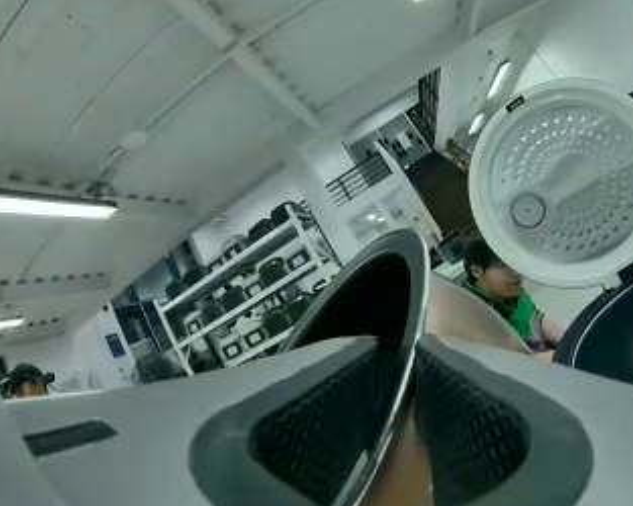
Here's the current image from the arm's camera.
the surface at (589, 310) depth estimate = 0.27 m.
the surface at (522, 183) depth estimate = 0.33 m.
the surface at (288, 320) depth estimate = 3.09 m.
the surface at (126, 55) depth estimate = 1.58 m.
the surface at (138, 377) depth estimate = 5.52 m.
